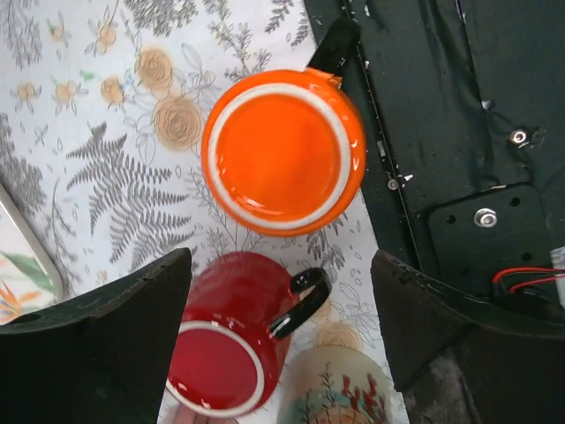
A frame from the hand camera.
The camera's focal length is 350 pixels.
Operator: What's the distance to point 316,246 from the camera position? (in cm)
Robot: 26.5cm
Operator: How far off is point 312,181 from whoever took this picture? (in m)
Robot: 0.166m
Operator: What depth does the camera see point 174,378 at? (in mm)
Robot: 215mm
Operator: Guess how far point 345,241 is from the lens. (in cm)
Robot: 26.0cm
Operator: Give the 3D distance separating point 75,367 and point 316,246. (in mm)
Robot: 209mm
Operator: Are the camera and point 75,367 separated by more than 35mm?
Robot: Yes
